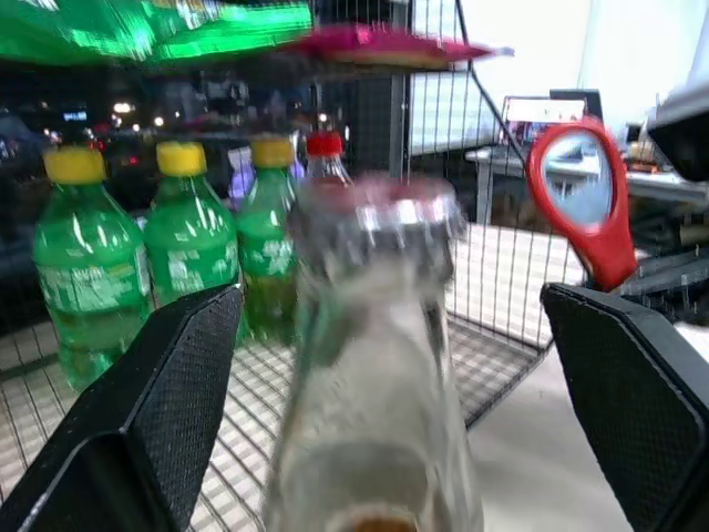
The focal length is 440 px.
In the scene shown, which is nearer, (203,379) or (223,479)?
(203,379)

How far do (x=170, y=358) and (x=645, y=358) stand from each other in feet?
0.238

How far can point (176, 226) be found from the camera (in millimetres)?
285

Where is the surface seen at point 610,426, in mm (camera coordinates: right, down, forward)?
(45, 27, 76)

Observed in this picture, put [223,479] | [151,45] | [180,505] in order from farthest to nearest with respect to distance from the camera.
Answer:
[223,479] → [151,45] → [180,505]

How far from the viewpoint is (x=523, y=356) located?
333 mm

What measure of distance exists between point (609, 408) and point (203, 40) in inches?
6.53

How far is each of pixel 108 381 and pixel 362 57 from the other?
0.615 feet

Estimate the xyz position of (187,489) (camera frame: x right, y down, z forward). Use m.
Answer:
(-0.026, 0.035, 0.069)

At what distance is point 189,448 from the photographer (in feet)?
0.232

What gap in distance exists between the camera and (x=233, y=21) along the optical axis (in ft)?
0.533

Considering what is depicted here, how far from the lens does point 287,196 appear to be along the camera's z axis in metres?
0.325

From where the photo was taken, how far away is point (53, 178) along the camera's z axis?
24.6cm

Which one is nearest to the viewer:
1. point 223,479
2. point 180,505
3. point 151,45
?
point 180,505

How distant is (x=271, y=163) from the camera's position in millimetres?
315

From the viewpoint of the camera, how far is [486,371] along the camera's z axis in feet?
1.030

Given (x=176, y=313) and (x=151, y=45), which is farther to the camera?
(x=151, y=45)

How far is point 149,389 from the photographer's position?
2.39 inches

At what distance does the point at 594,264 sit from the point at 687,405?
124 mm

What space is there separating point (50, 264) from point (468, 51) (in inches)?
10.77

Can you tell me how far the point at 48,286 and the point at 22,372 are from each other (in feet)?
0.320

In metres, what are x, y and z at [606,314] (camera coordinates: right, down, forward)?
(0.045, 0.008, 0.077)

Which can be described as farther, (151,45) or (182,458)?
(151,45)
